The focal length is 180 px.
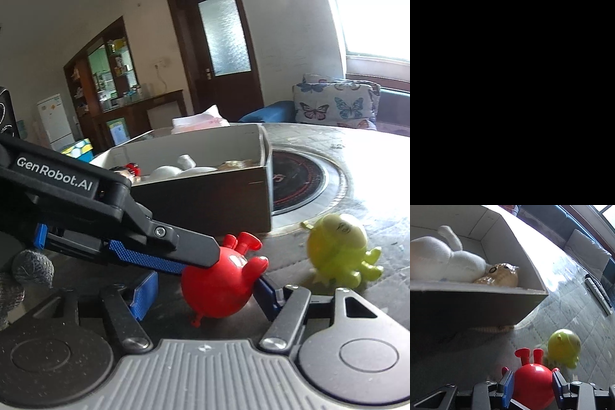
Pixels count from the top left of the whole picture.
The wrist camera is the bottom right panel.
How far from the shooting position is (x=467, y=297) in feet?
0.470

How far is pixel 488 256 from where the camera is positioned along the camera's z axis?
0.984ft

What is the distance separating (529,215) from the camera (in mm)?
1694

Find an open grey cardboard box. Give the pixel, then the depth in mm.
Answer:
[442, 293], 124 mm

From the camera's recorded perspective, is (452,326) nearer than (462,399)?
No

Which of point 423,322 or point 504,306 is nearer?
point 423,322

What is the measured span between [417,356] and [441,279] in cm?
8.2

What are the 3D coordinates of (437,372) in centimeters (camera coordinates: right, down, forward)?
(-7.1, 5.7, 15.0)

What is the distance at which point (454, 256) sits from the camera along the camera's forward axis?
18.4 cm

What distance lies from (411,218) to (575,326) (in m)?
0.367

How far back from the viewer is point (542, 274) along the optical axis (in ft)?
1.354

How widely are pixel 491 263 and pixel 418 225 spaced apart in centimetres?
13.9

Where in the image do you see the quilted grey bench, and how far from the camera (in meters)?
(594, 335), 0.398 meters

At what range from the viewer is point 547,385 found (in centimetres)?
14.6

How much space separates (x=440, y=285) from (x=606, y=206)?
3025 mm

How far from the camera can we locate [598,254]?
186.3cm

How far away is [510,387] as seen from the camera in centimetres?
11.6

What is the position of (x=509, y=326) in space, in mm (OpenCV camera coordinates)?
(-4, 25, 245)

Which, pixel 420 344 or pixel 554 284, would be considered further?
pixel 554 284
